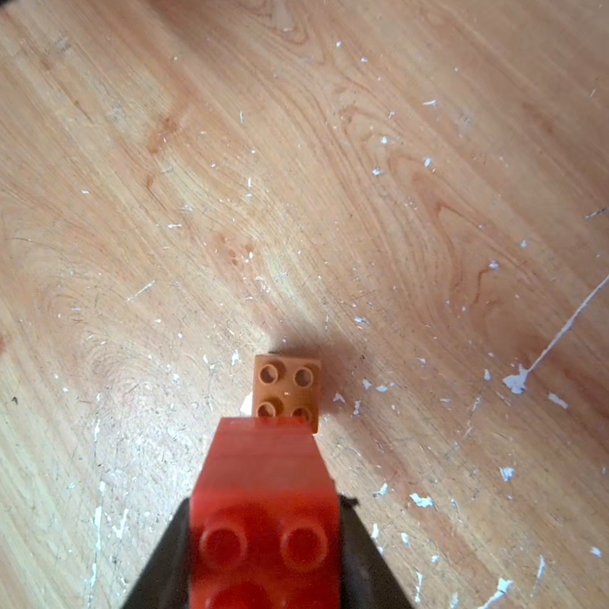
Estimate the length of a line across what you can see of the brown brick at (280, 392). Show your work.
Actual size ~ 3.3 cm
Edge pixels: (252, 390), (321, 395)
Size in the image = sqrt((321 - 252)**2 + (395 - 390)**2) = 69 px
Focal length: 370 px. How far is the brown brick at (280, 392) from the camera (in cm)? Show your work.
Depth = focal length * actual size / size in the image = 370 * 3.3 / 69 = 17.7 cm
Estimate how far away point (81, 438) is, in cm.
23.0
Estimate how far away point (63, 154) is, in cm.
24.9
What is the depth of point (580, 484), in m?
0.18
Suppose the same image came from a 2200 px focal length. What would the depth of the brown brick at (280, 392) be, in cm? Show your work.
Depth = focal length * actual size / size in the image = 2200 * 3.3 / 69 = 105.2 cm
